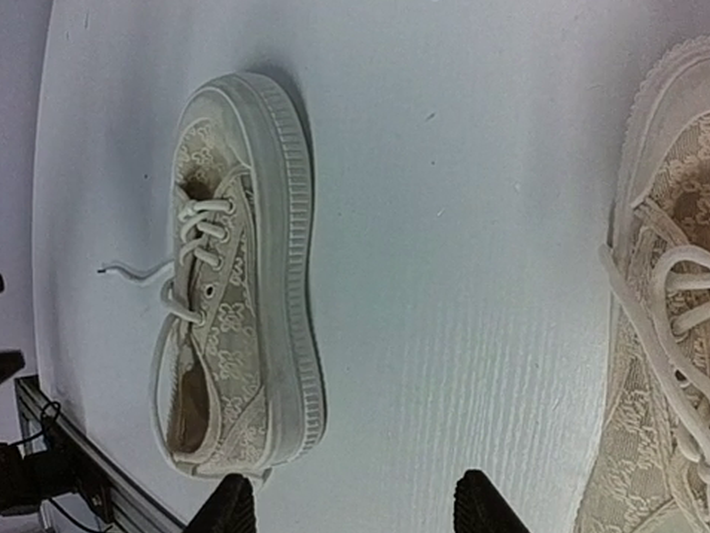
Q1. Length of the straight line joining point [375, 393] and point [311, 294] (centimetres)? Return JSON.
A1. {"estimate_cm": 7}

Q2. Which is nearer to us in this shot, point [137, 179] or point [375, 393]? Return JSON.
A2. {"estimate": "point [375, 393]"}

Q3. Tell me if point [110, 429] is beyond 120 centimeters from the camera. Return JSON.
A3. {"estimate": false}

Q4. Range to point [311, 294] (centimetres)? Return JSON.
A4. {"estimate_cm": 31}

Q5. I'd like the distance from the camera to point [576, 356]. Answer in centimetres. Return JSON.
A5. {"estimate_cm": 22}

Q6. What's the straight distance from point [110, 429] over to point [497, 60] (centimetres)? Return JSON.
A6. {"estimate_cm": 54}

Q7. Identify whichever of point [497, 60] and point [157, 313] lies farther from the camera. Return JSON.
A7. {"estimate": "point [157, 313]"}

